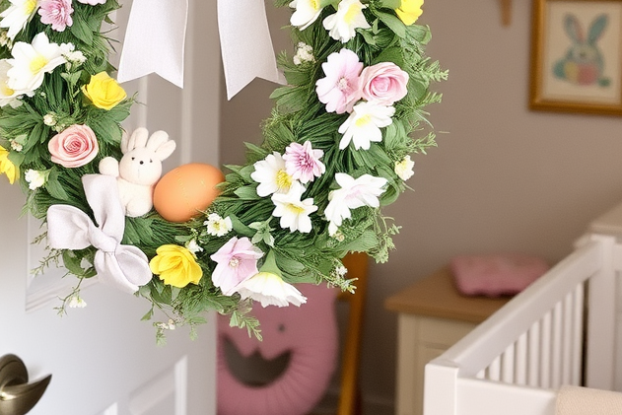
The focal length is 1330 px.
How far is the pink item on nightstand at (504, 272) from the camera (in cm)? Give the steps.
Opposite edges: (450, 270), (548, 265)
Real size ≈ 26.5 cm
Size in the image = sqrt((548 - 450)^2 + (270 - 265)^2) = 98 px
Depth = focal length * real size / size in the image = 1330 * 26.5 / 98 = 359.6 cm
